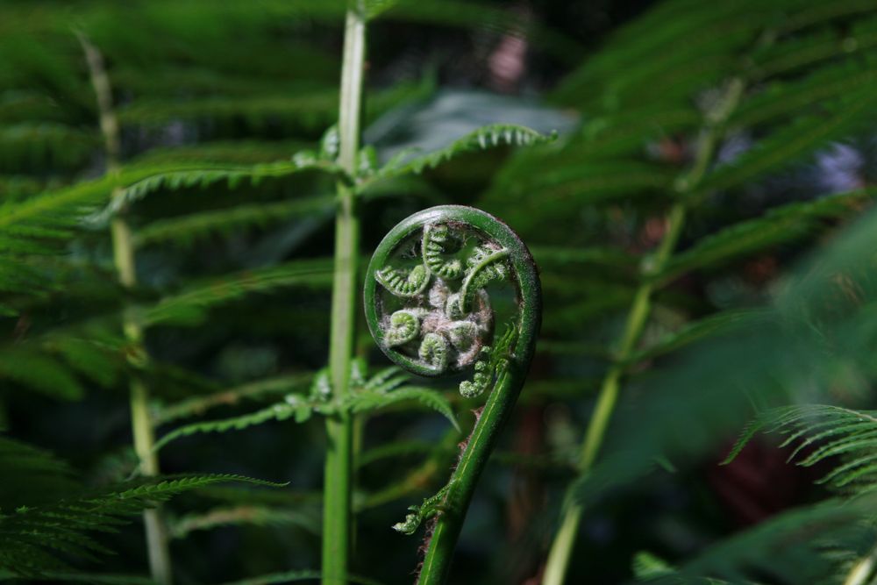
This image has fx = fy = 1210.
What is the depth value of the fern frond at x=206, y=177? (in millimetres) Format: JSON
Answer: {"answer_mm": 292}
